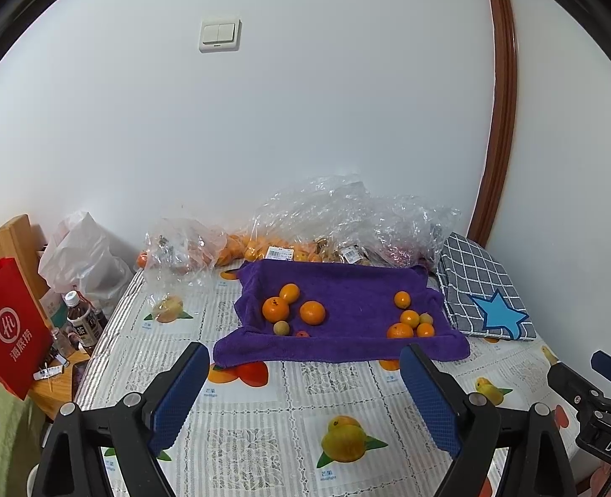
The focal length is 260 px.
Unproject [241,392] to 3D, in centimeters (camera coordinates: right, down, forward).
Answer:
(-8.1, 17.8, 28.0)

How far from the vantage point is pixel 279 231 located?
58.6 centimetres

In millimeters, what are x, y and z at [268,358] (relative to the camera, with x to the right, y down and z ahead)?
(-52, 151, 334)

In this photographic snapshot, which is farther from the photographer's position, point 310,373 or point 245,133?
point 245,133

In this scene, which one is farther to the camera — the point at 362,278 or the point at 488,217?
the point at 488,217

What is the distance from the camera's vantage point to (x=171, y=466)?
17.3 centimetres

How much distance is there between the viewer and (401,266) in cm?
56.7

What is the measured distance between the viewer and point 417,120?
0.586 metres

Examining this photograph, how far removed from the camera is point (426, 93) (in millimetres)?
553

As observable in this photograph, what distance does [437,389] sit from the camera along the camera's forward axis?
72 mm

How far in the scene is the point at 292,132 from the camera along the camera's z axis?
0.564 meters

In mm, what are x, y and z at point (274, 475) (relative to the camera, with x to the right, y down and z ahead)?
(-33, 230, 188)

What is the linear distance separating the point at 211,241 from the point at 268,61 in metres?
0.433

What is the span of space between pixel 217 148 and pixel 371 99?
0.389 metres

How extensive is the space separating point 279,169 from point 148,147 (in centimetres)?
33.4

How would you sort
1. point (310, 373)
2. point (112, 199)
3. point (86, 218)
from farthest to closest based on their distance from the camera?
point (112, 199)
point (86, 218)
point (310, 373)

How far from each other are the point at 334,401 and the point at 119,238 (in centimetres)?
67.6

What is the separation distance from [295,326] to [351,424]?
182 millimetres

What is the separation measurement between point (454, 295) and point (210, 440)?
513 mm

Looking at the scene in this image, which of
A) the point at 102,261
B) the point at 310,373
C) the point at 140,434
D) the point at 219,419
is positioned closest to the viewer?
the point at 140,434

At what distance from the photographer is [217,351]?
316 millimetres

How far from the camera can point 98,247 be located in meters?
0.453

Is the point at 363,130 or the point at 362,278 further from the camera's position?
the point at 363,130
